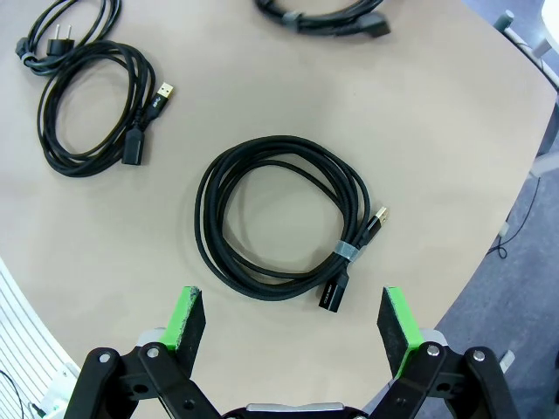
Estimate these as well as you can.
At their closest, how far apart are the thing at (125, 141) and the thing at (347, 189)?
About 6 cm.
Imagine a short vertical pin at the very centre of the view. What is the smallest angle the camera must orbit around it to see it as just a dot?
About 7 degrees.
